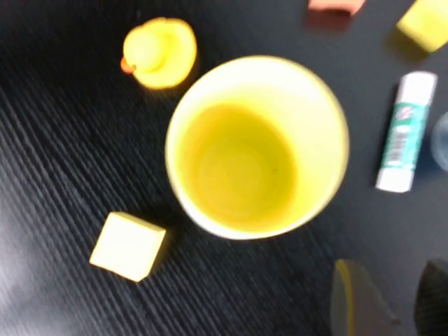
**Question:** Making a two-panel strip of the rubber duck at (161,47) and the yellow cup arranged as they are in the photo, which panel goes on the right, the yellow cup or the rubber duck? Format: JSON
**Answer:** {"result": "the yellow cup"}

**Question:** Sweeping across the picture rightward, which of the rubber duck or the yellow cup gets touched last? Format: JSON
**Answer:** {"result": "the yellow cup"}

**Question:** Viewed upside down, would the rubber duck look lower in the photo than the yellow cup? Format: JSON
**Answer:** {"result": "yes"}

